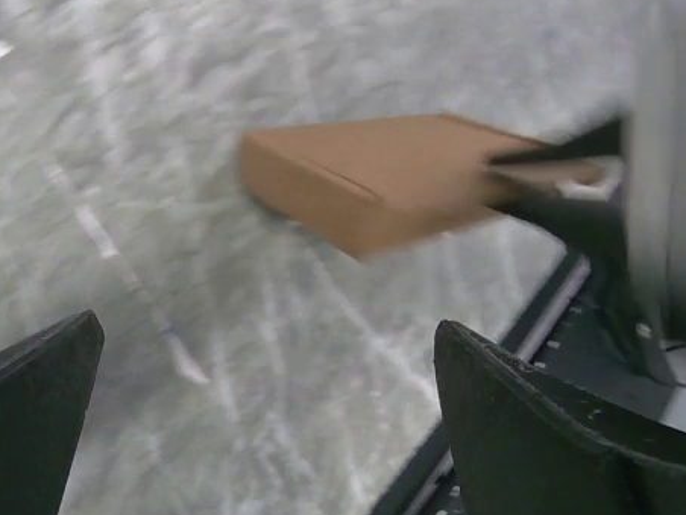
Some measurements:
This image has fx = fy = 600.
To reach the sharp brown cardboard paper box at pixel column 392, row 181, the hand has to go right.
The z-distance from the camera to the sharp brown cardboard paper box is 21.8 centimetres.
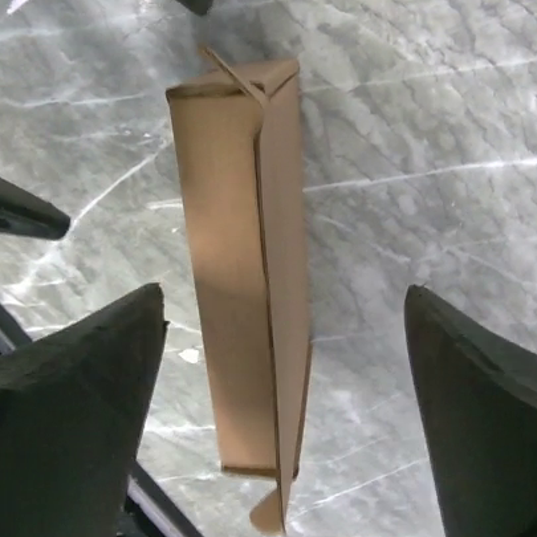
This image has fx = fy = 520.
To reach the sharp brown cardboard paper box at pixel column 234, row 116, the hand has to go left.
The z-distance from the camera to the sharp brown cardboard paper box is 13.4 centimetres.
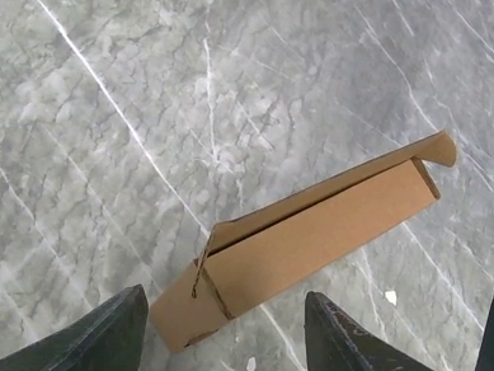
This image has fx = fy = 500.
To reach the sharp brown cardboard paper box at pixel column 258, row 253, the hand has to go right.
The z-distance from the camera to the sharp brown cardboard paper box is 19.3 centimetres.
